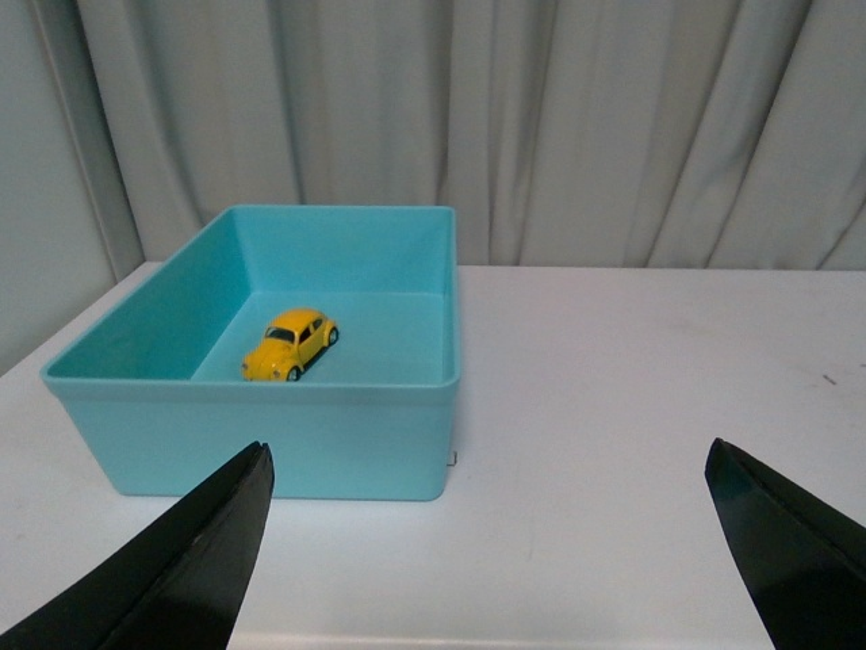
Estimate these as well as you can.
Of the yellow beetle toy and the teal bin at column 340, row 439, the one with less distance to the fingertips is the teal bin.
